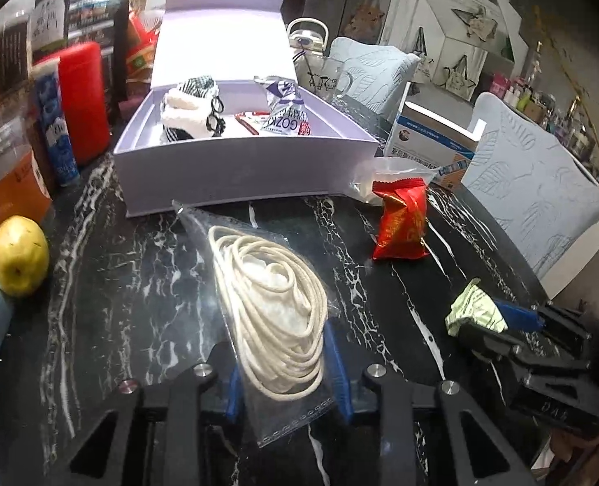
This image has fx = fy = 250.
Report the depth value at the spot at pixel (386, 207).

Depth: 18.5 cm.

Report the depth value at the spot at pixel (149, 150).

Depth: 14.3 cm.

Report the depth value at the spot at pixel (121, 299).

Depth: 12.4 cm.

